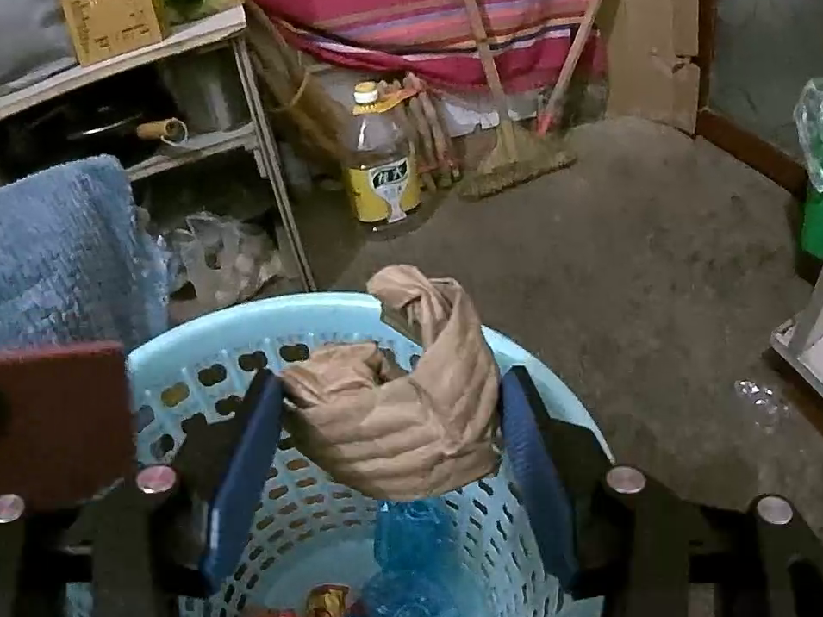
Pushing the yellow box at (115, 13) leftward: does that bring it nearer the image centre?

no

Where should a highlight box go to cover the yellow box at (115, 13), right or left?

left

